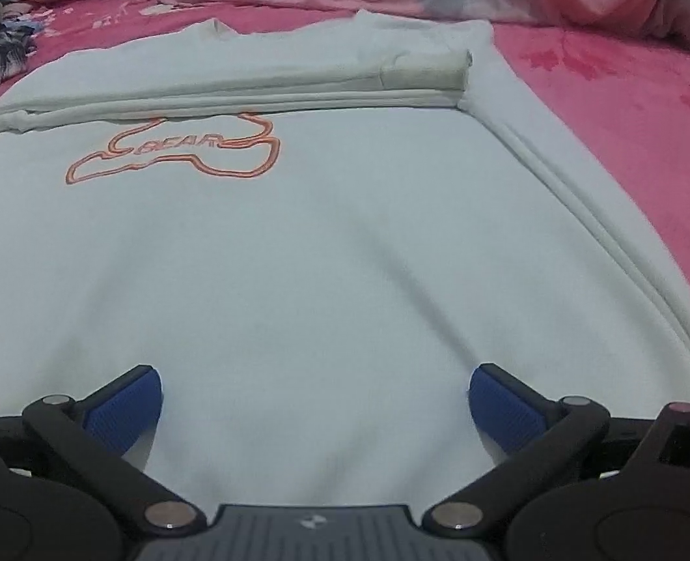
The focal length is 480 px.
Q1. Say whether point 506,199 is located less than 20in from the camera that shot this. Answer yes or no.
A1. Yes.

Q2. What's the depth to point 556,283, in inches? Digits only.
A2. 6.7

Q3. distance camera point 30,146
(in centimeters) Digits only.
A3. 28.6

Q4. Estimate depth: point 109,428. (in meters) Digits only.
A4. 0.097

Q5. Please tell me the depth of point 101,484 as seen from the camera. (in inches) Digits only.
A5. 2.4

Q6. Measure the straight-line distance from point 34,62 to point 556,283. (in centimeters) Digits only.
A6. 67.3

